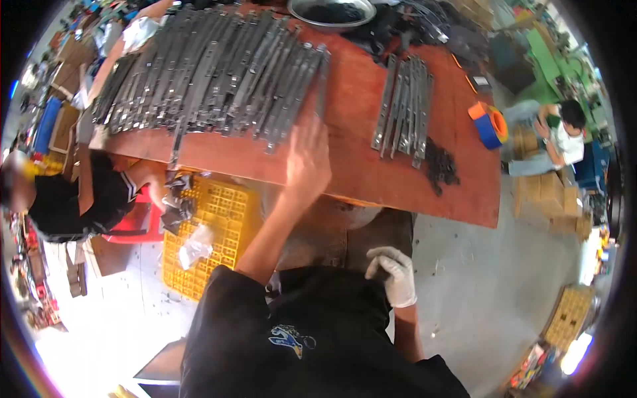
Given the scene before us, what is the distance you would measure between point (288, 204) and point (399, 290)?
26.5 centimetres

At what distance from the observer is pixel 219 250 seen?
77.8 cm

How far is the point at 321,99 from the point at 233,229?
617 millimetres

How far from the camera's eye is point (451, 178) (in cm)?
42.3

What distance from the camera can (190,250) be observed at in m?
0.725

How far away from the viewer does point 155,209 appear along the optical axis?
937 mm

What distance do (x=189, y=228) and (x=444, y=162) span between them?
0.982 m

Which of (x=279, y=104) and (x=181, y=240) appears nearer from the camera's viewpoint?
(x=279, y=104)

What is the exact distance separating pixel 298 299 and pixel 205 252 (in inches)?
20.27

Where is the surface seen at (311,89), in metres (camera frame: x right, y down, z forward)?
(0.001, -0.240, 0.427)

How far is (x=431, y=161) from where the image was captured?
42.6cm

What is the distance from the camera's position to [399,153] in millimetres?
425

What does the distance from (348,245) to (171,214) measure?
734 mm

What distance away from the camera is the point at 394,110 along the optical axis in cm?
42.0

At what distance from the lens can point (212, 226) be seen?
790 millimetres

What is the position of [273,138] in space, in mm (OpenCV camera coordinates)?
(-82, -122, 431)

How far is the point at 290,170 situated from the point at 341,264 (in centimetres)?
28.6

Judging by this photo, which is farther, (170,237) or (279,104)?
(170,237)

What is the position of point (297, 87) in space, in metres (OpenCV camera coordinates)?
(-0.032, -0.246, 0.423)

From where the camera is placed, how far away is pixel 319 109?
16.82 inches

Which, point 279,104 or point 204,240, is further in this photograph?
point 204,240
